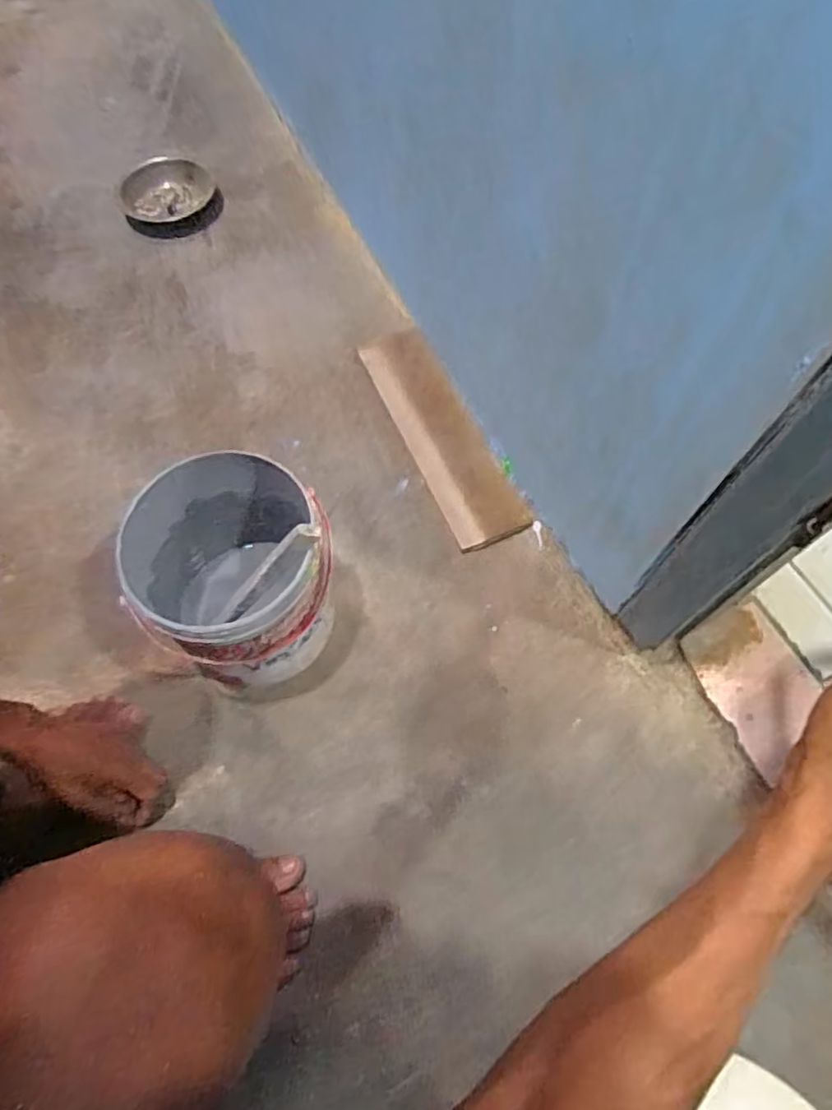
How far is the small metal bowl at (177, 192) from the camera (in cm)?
102.0
